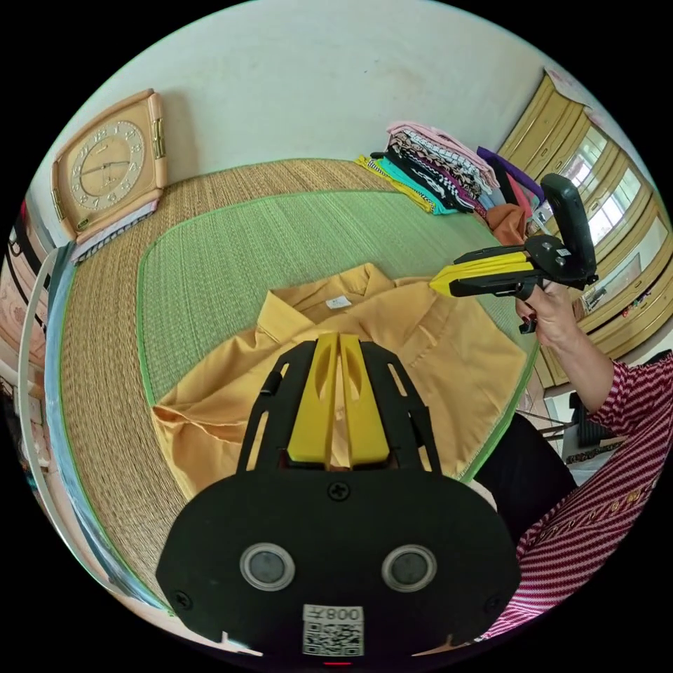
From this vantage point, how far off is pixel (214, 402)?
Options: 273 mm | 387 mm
273 mm
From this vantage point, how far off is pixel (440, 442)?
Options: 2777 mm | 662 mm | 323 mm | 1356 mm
323 mm
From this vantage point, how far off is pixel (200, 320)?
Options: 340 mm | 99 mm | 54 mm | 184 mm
340 mm
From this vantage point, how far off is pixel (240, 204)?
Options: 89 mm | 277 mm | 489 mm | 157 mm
489 mm
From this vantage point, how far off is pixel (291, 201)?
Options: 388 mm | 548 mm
548 mm
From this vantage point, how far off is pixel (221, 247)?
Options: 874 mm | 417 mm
417 mm
